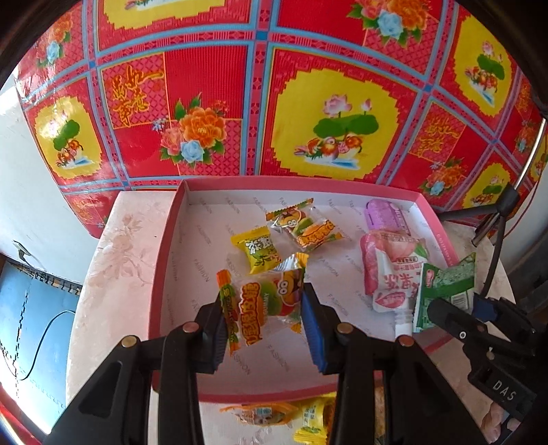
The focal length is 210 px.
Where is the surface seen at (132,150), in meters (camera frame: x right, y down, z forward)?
(-0.132, -0.082, 0.166)

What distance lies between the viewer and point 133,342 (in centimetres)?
6.2

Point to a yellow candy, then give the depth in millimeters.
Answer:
(258, 250), 151 millimeters

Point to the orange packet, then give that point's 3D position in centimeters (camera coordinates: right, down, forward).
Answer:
(265, 304), at (0.0, 3.7, 10.4)

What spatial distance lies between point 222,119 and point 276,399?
7.81 inches

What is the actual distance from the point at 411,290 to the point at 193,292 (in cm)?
17.2

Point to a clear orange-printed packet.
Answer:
[303, 224]

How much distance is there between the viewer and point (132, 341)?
0.062 metres

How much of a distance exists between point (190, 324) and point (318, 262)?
122 millimetres

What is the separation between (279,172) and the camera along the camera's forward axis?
0.646 feet

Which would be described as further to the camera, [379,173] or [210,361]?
[379,173]

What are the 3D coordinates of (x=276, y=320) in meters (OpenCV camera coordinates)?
(0.006, 0.047, 0.106)

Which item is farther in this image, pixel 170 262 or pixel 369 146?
pixel 369 146

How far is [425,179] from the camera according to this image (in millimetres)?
191

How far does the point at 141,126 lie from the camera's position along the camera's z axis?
148mm

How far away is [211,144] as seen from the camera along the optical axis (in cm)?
17.1

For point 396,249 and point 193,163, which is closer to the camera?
point 396,249

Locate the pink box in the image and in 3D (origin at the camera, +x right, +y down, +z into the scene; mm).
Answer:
[168, 246], at (-71, 10, 142)

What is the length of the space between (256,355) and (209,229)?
11.1cm

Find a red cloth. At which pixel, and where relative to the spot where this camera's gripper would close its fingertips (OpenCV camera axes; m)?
(260, 89), offset (-0.003, -0.144, 0.001)

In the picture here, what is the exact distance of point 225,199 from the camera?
19.5cm

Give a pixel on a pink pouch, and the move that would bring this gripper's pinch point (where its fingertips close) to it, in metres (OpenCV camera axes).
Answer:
(390, 270), offset (0.096, -0.006, 0.008)

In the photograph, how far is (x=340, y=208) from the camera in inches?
8.38
